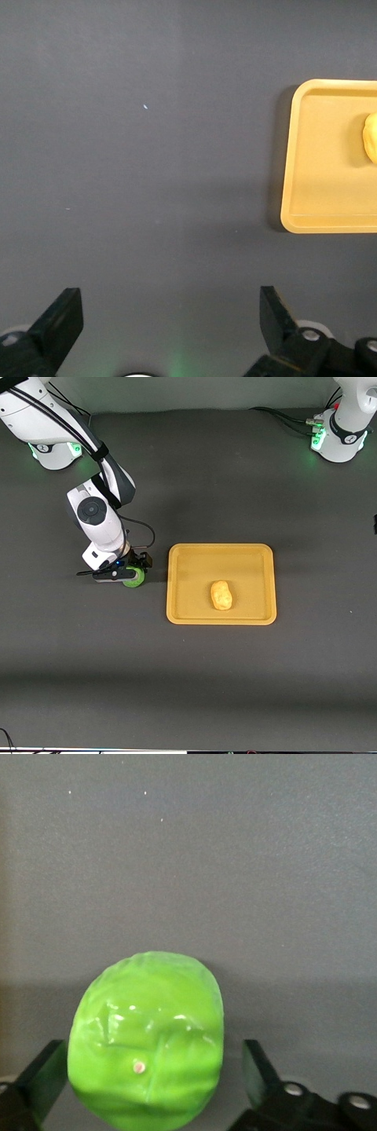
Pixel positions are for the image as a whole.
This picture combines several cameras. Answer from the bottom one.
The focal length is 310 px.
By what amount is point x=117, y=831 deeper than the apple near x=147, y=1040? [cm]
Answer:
roughly 5.7cm
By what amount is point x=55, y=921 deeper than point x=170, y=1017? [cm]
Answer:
roughly 5.8cm
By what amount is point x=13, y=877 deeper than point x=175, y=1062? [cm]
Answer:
roughly 5.8cm
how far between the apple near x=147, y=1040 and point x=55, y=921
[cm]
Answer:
roughly 10.0cm
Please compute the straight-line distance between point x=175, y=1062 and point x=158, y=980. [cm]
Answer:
roughly 3.2cm
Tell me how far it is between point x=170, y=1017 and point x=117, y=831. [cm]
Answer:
roughly 11.2cm
